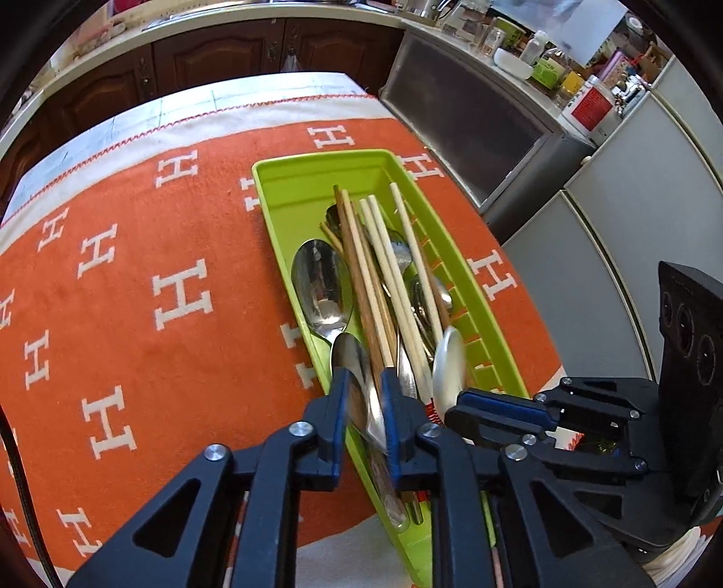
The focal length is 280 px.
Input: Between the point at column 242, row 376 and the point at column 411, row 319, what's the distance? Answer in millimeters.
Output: 114
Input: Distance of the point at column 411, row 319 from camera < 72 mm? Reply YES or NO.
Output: NO
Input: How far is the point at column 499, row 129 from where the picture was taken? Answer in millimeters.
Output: 483
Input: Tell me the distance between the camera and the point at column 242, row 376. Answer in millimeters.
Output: 161
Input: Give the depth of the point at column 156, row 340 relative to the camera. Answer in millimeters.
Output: 153
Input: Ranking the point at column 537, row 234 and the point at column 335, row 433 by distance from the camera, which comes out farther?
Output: point at column 537, row 234
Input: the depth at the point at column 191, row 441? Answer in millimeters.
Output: 136
